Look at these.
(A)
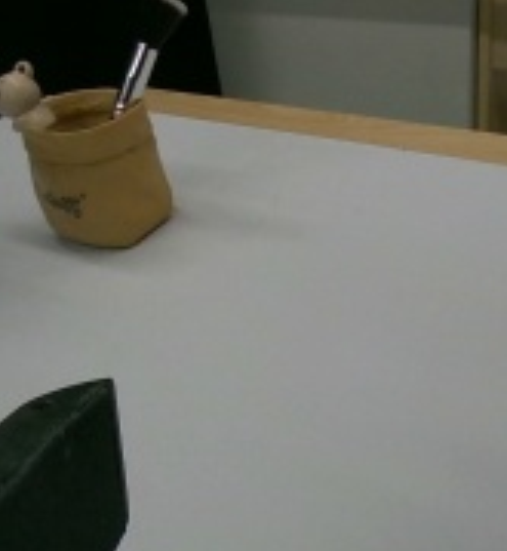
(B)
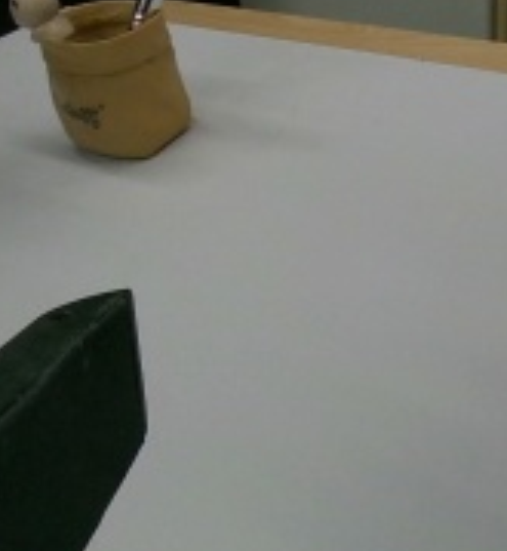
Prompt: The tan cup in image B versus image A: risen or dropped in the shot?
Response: risen

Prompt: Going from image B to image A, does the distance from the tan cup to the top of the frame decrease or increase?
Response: increase

